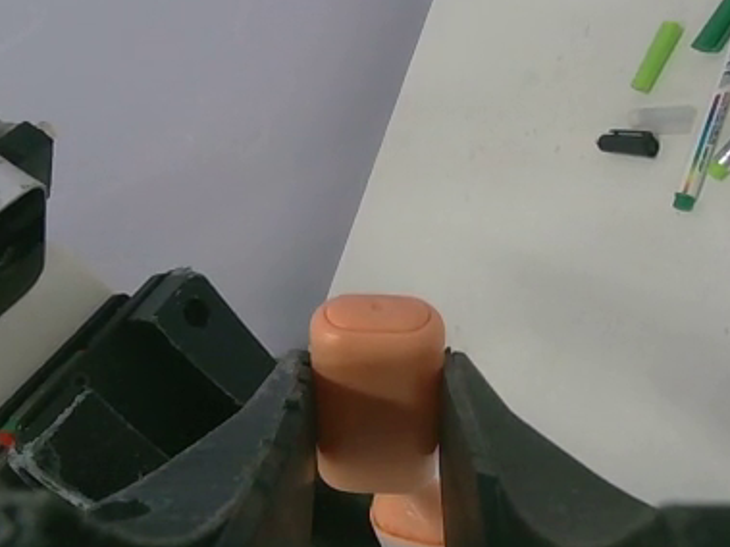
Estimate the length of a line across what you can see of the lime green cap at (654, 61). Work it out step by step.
Real size ≈ 4.4 cm
Opposite edges: (639, 92), (674, 21)
Size in the image = √((674 − 639)² + (92 − 21)²) = 79 px
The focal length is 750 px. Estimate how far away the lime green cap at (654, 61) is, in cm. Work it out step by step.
Distance from the camera = focal length × real size / size in the image = 750 × 4.4 / 79 = 41.8 cm
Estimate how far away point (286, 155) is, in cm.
77.6
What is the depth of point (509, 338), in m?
0.50
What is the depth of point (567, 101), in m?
0.51
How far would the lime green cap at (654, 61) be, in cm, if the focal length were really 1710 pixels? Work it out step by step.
Distance from the camera = focal length × real size / size in the image = 1710 × 4.4 / 79 = 95.2 cm
